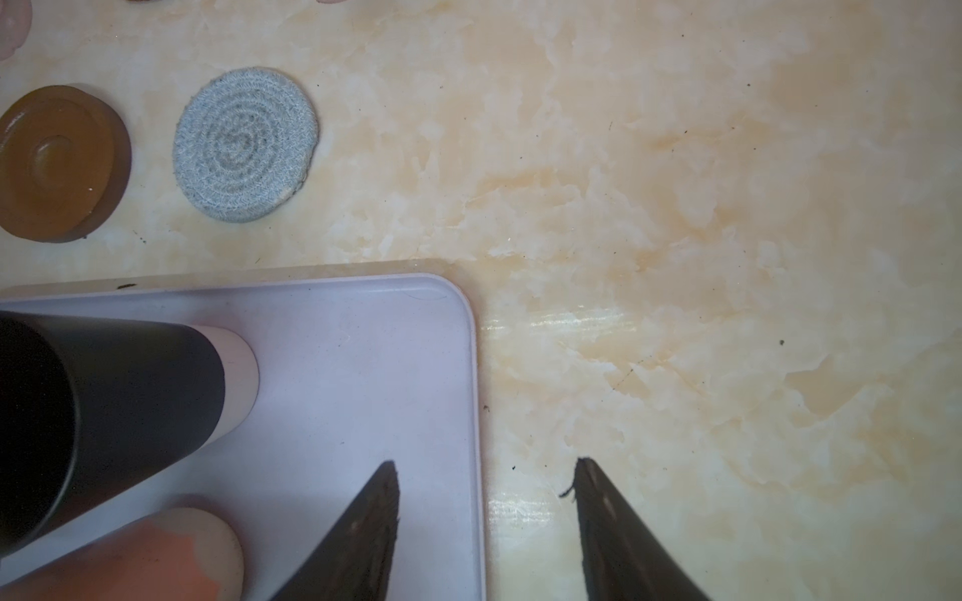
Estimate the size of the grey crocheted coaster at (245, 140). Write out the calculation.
Actual span ≈ 10.6 cm
Edges: (219, 219), (268, 69)
Span in the image = √((268 - 219)² + (219 - 69)²) = 158 px
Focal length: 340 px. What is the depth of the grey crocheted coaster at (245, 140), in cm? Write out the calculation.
Depth = focal length · actual span / span in the image = 340 · 10.6 / 158 = 22.8 cm
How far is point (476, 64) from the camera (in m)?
0.234
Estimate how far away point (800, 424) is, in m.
0.198
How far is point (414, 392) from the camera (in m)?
0.217
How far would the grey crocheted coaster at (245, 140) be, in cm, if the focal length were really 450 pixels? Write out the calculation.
Depth = focal length · actual span / span in the image = 450 · 10.6 / 158 = 30.2 cm
